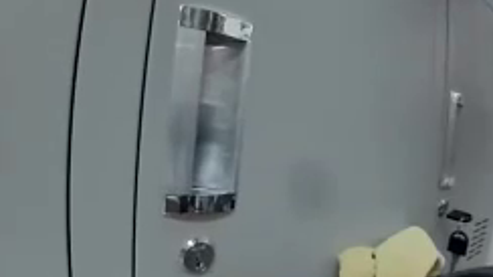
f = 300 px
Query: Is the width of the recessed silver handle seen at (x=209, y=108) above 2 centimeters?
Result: Yes.
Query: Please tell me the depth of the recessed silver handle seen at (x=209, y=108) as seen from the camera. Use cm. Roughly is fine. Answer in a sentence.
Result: Measured from the camera, the recessed silver handle seen at (x=209, y=108) is 15 centimeters away.
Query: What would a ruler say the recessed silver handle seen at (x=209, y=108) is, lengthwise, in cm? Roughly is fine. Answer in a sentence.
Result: End to end, the recessed silver handle seen at (x=209, y=108) spans about 11 centimeters.
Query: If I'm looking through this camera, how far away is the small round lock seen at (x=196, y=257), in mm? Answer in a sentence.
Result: The depth of the small round lock seen at (x=196, y=257) is 156 millimeters.
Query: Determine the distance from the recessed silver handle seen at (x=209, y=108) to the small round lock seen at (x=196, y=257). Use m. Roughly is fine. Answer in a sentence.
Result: The segment joining the recessed silver handle seen at (x=209, y=108) and the small round lock seen at (x=196, y=257) has a length of 0.08 meters.
